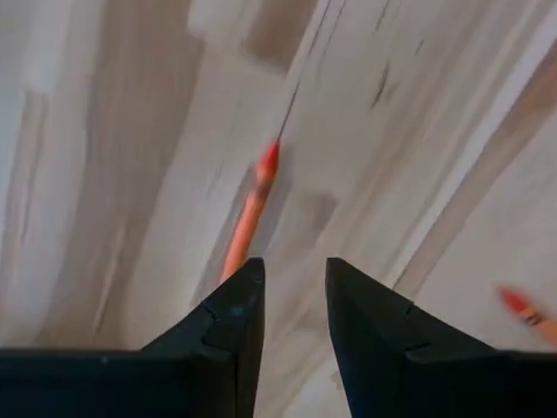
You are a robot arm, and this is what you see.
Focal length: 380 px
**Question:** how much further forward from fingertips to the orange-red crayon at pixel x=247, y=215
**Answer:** Approximately 67 mm.

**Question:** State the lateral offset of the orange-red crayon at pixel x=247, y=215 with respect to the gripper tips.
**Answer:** Left by 18 mm.

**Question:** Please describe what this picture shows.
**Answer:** The picture shows a black two-fingered gripper above a light wood-grain surface on which two slender orange objects with red tips, resembling crayons, are lying.

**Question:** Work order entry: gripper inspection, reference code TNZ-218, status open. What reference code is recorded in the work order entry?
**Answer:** TNZ-218

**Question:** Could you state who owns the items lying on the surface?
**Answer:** The photo does not show who owns them, so I cannot tell.

